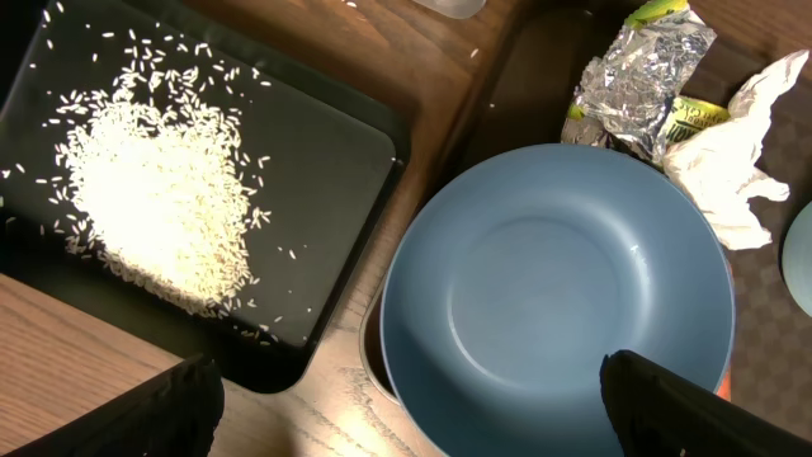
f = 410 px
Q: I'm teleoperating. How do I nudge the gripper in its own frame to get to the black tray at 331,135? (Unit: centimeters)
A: It needs 5.1 cm left, 0.9 cm up and 20.0 cm forward.
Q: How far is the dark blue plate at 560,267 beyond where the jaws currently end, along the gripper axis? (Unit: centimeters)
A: 16.7 cm in the pointing direction.
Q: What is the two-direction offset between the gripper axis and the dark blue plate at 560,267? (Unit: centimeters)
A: The sideways and vertical offset from the gripper's axis to the dark blue plate at 560,267 is 10.2 cm right and 7.2 cm down.
